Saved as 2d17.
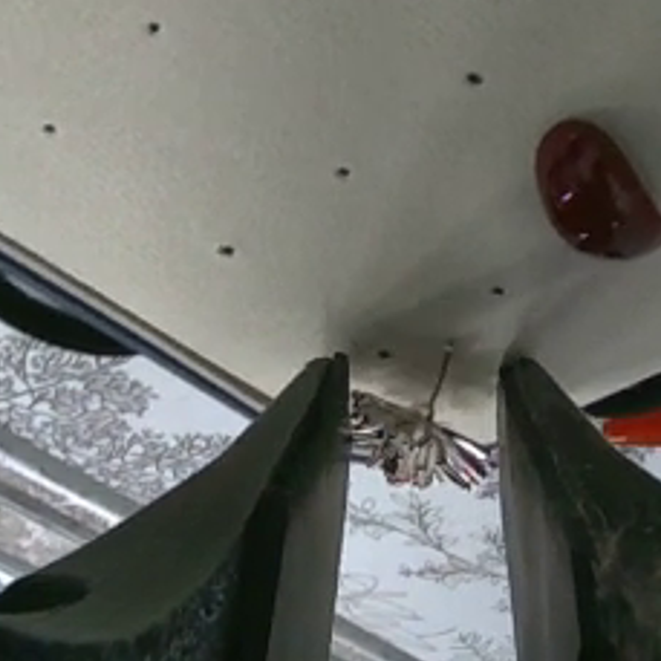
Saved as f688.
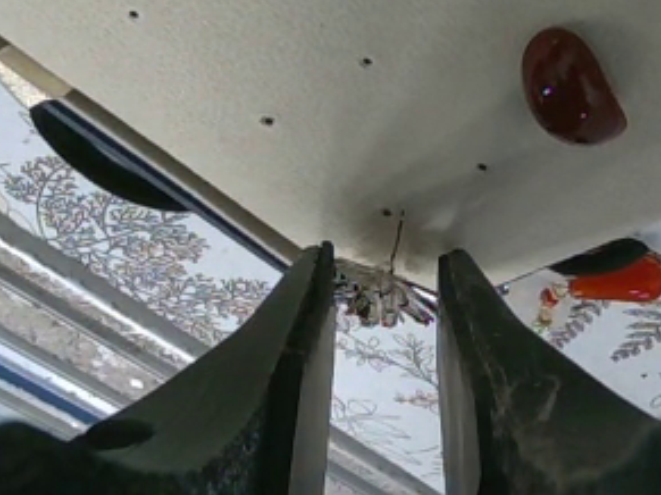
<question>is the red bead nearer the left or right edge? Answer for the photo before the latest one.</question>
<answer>right</answer>
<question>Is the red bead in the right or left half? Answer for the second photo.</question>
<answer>right</answer>
